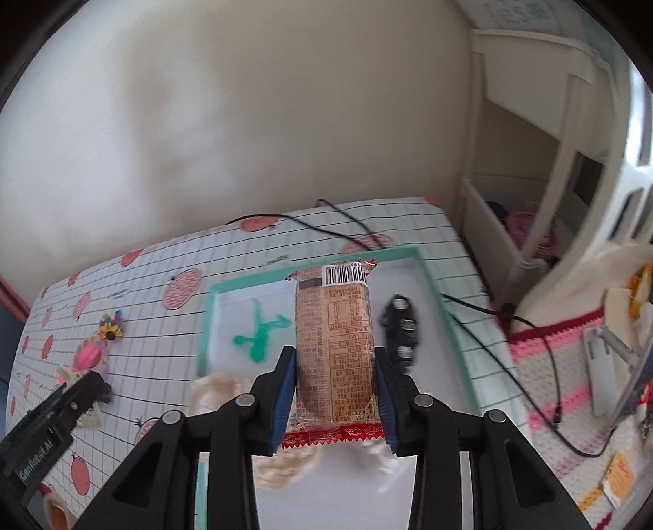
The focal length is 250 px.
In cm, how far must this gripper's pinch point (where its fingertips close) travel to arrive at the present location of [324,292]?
3.2

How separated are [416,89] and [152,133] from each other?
439mm

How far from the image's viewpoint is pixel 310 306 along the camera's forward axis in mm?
129

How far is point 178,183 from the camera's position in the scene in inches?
14.87

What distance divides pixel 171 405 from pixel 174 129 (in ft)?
1.341

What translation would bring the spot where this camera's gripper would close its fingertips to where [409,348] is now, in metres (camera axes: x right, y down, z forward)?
(0.061, 0.015, 0.060)

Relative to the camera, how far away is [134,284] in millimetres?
331

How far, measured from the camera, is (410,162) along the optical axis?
0.383m

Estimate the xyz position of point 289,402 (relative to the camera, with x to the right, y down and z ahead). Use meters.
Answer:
(-0.017, 0.048, 0.092)

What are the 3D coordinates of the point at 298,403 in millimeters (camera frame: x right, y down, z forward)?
(-15, 54, 103)

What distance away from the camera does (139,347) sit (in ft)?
0.839

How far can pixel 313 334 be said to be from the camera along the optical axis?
0.120m

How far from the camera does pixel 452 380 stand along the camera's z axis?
0.623 feet

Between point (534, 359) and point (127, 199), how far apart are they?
2.364 feet

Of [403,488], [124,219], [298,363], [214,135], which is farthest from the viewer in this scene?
[124,219]

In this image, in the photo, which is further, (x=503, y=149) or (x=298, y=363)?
(x=503, y=149)

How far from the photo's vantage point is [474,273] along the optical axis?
26.5 centimetres

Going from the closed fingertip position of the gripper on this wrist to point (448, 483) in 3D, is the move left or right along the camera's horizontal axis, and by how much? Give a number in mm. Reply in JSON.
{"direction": "right", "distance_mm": 27}

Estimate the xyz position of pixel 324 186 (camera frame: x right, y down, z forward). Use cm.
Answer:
(-1.3, -17.2, 41.9)

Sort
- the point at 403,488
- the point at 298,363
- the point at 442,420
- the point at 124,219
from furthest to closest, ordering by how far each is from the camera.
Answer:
the point at 124,219
the point at 403,488
the point at 298,363
the point at 442,420

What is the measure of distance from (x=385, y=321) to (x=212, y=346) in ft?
0.585

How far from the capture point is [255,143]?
0.345 metres

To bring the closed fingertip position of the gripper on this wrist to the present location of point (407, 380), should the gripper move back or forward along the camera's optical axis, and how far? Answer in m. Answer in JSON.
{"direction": "back", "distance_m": 0.041}

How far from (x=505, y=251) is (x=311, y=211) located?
0.292 metres

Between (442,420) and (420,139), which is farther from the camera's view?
(420,139)

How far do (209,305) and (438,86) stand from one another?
44.4 cm

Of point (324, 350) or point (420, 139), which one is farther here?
point (420, 139)
